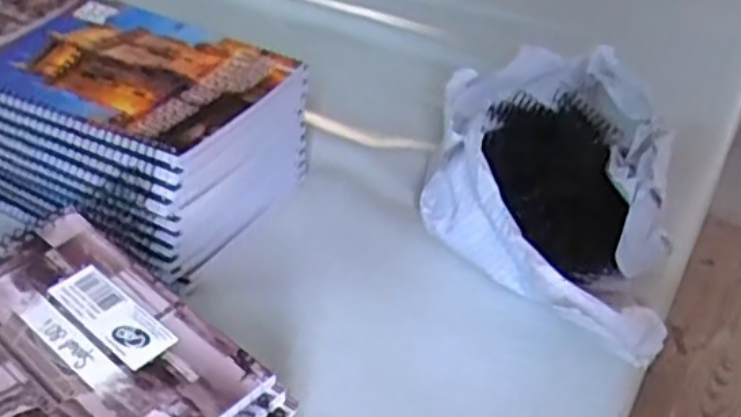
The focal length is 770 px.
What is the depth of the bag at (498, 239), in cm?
54.3
